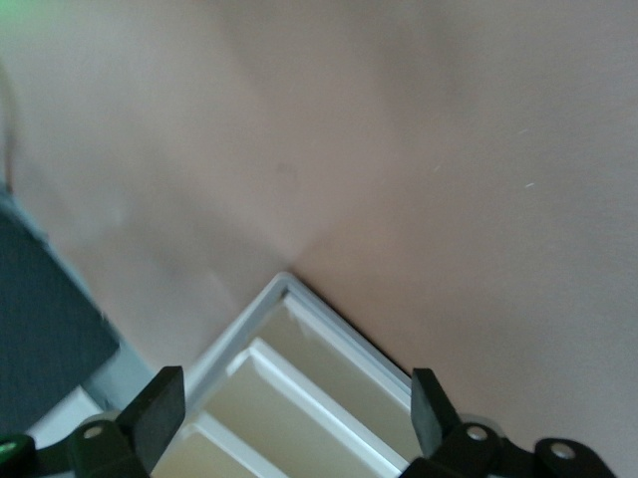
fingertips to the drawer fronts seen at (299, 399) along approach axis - 166 millimeters.
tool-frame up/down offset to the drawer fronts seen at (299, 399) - Down 90 millimeters.
